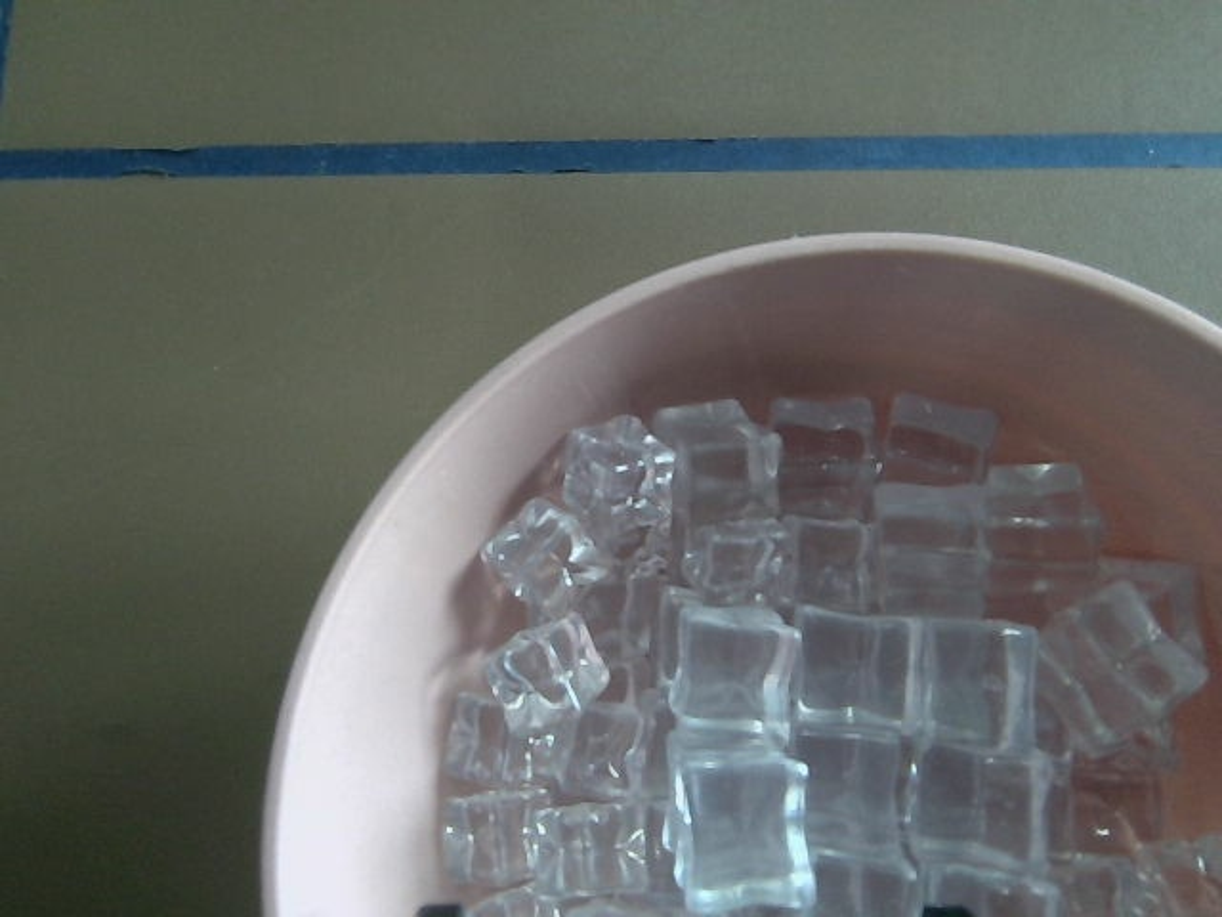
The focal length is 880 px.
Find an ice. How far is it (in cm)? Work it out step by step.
Location: (548, 669)
Opposite edges: (497, 696), (596, 652)
Span in the image = √((596 − 497)² + (696 − 652)²) = 108 px
Real span ≈ 2.4 cm
Depth = focal length × real span / span in the image = 880 × 2.4 / 108 = 19.6 cm
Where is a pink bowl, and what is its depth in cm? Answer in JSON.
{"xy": [1100, 373], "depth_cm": 16.7}
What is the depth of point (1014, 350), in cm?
17.3
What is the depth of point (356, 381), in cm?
26.0
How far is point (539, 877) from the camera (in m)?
0.188
